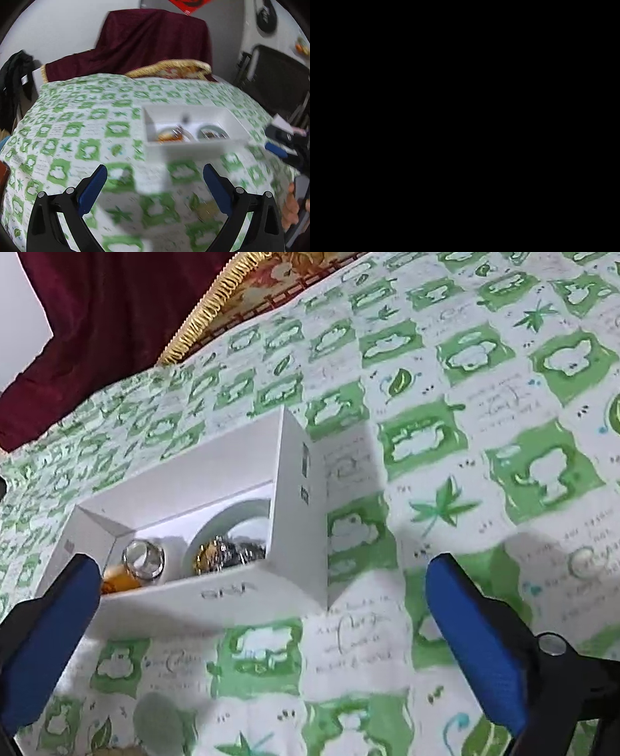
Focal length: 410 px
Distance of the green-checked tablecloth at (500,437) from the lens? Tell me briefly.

I'd estimate 174 millimetres.

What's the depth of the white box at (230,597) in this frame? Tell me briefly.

Close to 165 millimetres.

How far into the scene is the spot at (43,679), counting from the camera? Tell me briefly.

72 millimetres or so.

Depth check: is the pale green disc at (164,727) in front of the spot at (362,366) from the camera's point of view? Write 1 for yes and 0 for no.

1

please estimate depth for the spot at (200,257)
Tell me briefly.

The spot at (200,257) sits about 395 millimetres away.

